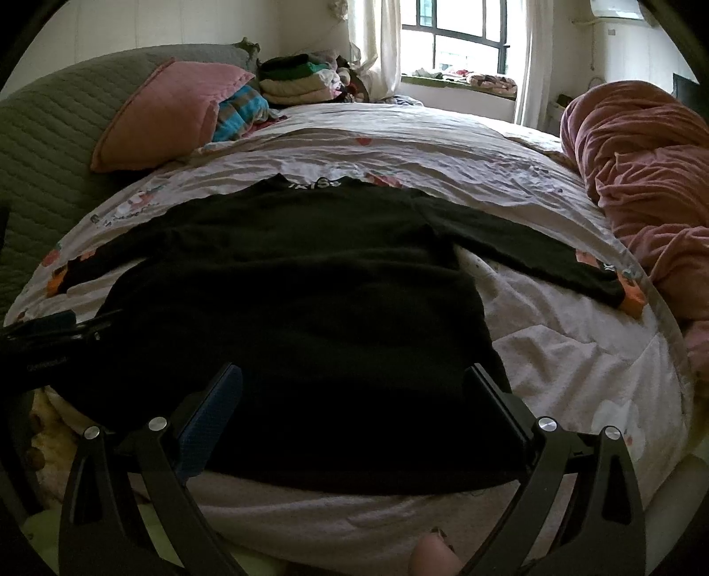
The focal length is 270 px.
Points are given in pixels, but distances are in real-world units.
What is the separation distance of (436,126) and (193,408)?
1205 millimetres

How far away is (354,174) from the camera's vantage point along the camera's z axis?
0.515 meters

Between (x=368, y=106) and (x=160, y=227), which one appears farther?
(x=368, y=106)

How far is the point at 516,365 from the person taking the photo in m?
0.189

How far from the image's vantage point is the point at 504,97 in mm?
2009

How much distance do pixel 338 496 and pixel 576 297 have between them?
31.7 centimetres

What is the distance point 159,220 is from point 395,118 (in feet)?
3.659

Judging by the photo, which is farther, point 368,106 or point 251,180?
point 368,106

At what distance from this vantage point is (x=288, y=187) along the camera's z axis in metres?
0.449

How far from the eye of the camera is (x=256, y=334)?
0.708 feet

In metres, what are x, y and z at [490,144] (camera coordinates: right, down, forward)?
(0.486, -0.514, 0.765)

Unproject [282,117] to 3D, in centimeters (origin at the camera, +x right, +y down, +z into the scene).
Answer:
(-33.7, -84.2, 109.3)

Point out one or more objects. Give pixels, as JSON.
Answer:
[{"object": "pink crumpled blanket", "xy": [643, 169]}, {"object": "green quilted headboard", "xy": [49, 133]}]

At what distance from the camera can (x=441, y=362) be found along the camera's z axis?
0.188 meters

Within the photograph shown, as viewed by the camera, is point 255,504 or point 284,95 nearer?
point 255,504

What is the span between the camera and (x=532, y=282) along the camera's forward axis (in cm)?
25.5

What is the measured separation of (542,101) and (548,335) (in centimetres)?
312.3

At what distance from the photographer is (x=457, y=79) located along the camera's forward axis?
2.082 m
